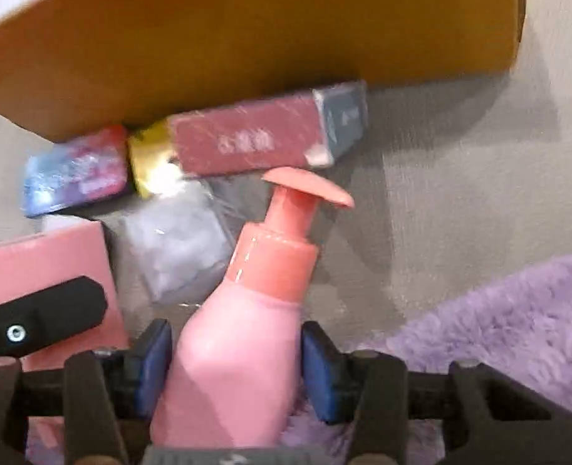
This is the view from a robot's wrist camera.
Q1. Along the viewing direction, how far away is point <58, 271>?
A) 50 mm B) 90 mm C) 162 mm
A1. C)

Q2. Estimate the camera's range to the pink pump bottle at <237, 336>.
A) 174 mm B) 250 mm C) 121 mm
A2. C)

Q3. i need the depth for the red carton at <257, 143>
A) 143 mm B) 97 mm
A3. A)

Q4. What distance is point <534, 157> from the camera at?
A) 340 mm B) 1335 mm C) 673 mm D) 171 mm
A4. D)

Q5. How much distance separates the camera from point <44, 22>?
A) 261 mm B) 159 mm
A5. B)

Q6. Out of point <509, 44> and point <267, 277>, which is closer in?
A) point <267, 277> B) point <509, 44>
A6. A)

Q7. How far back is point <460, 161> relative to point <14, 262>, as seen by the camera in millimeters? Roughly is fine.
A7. 29 mm

